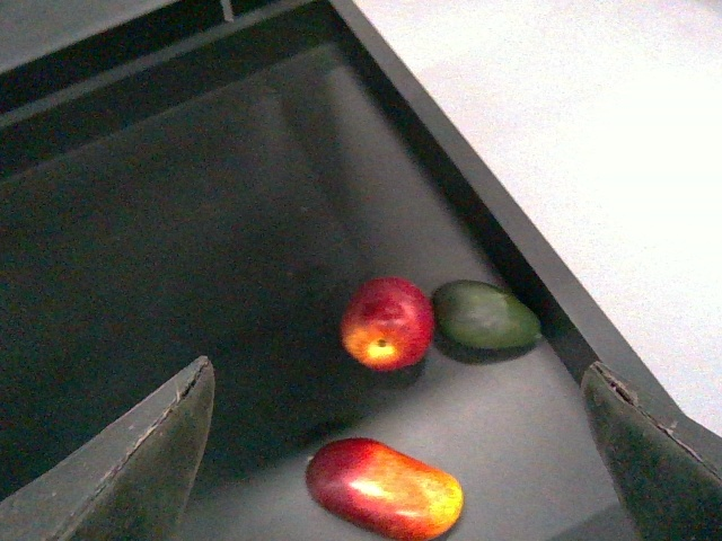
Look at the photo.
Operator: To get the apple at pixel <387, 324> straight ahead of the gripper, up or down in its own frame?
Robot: down
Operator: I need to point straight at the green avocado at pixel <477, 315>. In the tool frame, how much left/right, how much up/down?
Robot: right: 8.9 centimeters / down: 14.9 centimeters
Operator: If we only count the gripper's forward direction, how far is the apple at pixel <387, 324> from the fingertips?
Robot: 21.8 centimeters
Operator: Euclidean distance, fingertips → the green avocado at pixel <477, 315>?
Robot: 29.3 centimeters
